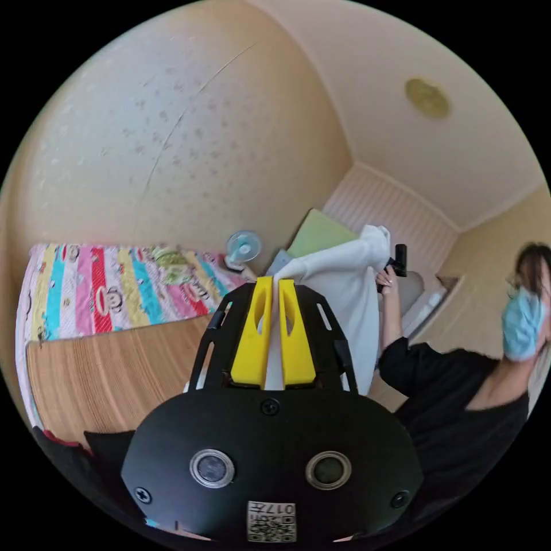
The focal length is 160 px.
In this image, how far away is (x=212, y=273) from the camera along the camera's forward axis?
1.327 meters

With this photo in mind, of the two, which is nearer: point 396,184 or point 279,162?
point 279,162

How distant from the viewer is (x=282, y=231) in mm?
2171

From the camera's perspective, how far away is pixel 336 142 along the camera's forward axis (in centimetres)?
155.9

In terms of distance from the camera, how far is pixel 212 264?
1.438 metres

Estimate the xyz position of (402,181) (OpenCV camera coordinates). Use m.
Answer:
(1.877, -1.500, 1.719)

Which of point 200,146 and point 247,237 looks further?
point 247,237

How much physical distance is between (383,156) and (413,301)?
2094 mm

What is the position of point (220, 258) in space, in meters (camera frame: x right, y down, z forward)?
(-0.584, -0.235, 1.603)

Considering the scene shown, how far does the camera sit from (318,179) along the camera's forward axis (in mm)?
1897

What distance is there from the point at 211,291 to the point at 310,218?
1.792 metres

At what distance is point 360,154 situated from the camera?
1.794 metres

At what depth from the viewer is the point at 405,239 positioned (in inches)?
73.92

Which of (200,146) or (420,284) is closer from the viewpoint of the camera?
(200,146)

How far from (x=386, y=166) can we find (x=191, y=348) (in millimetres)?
3013

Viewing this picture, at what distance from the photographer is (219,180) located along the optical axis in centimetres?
109.7

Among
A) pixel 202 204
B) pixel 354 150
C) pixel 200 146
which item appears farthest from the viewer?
pixel 354 150

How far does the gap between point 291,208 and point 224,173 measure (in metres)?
1.062

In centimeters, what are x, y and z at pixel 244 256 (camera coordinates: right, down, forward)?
(-31.1, -23.4, 151.8)

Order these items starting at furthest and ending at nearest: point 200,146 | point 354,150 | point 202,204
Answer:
point 354,150 > point 202,204 > point 200,146

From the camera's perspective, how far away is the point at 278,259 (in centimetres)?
241.5

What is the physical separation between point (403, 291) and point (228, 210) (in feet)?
8.079

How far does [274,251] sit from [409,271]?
202.1cm
